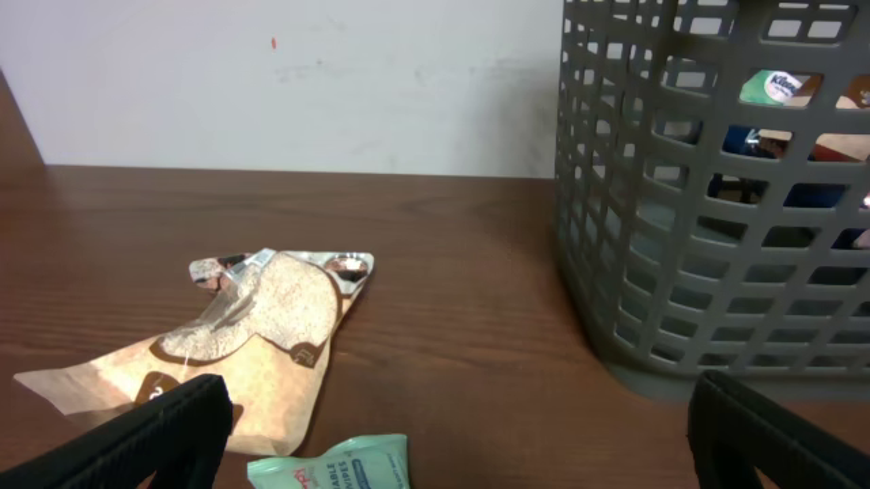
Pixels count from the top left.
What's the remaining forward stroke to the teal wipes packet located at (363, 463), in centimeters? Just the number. 8.3
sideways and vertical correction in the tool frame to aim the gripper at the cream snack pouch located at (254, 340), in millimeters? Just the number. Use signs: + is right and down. [-129, 124]
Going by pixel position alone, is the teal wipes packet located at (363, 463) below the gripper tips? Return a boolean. True
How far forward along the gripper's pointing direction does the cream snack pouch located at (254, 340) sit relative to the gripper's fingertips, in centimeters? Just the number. 17.8
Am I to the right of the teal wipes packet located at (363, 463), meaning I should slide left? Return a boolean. True
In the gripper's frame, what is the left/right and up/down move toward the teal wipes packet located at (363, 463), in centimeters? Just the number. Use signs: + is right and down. [-3.8, 12.8]
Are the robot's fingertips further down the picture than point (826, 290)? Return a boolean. True
